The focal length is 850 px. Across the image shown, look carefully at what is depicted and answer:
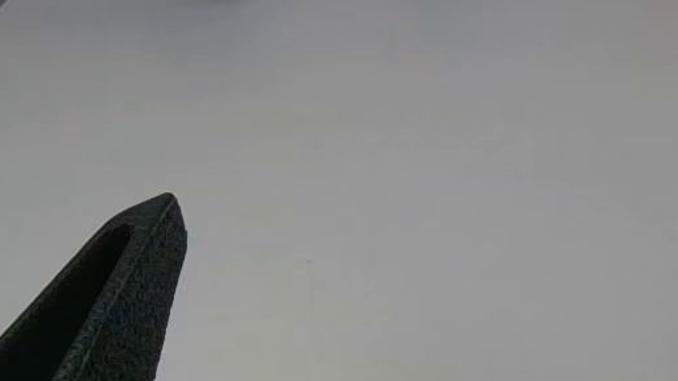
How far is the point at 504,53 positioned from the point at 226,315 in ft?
0.697

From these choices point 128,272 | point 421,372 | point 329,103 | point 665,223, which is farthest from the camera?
point 329,103

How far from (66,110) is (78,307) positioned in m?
0.366

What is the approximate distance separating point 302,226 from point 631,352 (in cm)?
14.0

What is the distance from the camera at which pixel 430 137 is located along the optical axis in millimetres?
382

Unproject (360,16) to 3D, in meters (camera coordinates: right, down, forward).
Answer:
(0.014, -0.098, 0.490)

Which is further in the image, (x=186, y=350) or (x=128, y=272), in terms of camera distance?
(x=186, y=350)

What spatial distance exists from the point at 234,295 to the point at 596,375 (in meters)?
0.134

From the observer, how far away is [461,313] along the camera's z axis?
0.292 meters

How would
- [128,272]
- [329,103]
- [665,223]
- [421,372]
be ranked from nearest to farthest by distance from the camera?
[128,272]
[421,372]
[665,223]
[329,103]

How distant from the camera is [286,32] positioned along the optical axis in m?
0.485

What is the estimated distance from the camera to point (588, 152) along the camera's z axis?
0.358 metres

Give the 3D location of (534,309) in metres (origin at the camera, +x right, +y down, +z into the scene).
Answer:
(0.069, 0.041, 0.289)

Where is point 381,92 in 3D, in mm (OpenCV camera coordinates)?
(22, -47, 419)

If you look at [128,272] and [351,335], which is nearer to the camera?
[128,272]

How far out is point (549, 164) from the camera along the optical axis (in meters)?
0.355

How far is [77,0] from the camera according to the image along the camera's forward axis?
0.554 metres

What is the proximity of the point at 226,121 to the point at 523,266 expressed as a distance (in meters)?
0.174

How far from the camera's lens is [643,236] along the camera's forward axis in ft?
1.017

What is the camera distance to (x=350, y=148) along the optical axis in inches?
15.12

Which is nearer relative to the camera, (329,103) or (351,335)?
(351,335)

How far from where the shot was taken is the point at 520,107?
0.392m

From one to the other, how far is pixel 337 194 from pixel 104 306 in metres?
0.261
